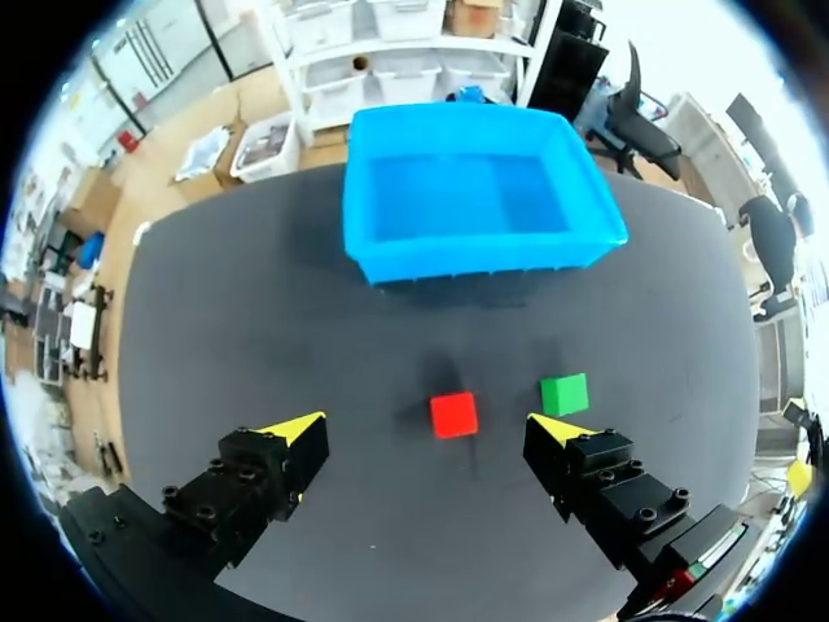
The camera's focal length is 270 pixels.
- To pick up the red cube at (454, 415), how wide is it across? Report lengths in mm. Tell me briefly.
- The red cube at (454, 415): about 32 mm.
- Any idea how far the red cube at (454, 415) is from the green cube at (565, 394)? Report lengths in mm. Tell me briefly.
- I'd say 91 mm.
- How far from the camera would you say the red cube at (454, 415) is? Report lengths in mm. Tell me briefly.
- Around 186 mm.
